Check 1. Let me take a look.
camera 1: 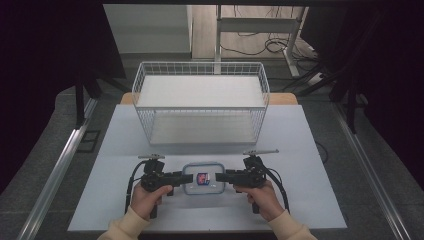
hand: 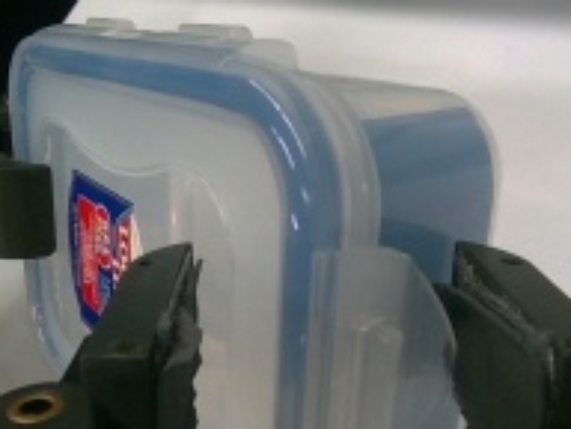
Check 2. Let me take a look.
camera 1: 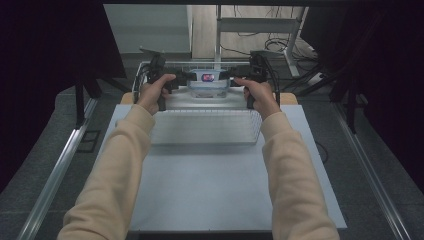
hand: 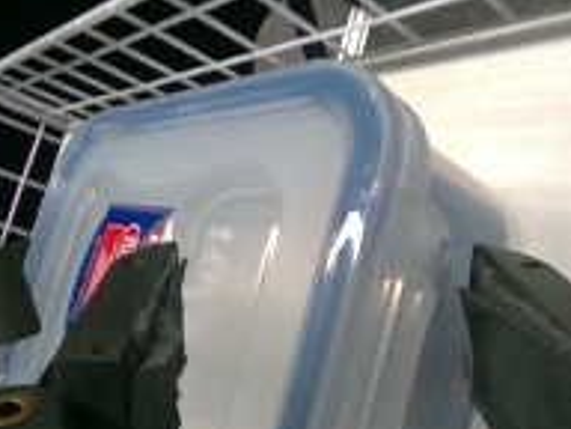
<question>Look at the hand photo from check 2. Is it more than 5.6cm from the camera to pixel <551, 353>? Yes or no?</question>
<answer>Yes</answer>
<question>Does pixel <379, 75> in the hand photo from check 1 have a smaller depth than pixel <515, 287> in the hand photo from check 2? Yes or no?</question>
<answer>No</answer>
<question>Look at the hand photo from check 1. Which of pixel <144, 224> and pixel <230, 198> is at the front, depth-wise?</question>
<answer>Pixel <230, 198></answer>
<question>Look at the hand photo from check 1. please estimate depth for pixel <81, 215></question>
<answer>Roughly 15.9cm</answer>
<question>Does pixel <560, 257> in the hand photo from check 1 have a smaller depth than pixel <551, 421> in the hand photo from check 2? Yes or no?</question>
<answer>No</answer>
